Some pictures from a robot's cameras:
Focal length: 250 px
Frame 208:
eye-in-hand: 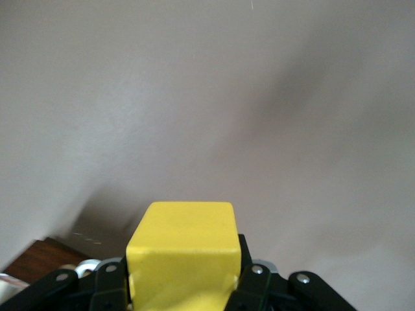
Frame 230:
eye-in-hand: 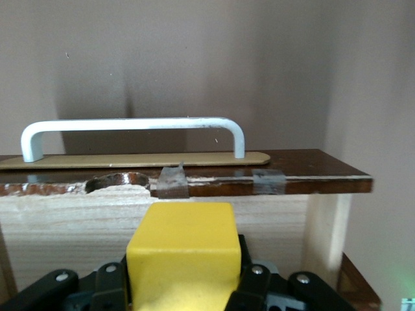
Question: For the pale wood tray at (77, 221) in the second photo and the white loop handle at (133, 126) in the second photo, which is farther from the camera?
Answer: The pale wood tray

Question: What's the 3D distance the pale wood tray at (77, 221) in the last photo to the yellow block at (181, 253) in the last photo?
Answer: 7.0 inches

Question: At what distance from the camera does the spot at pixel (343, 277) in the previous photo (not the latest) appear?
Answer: 22.6 inches

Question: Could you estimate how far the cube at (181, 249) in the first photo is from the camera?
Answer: 4.5 inches

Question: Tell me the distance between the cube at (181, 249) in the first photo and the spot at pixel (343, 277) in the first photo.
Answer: 24.0 inches

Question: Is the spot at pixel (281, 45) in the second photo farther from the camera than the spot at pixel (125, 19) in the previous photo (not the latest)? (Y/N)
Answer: N

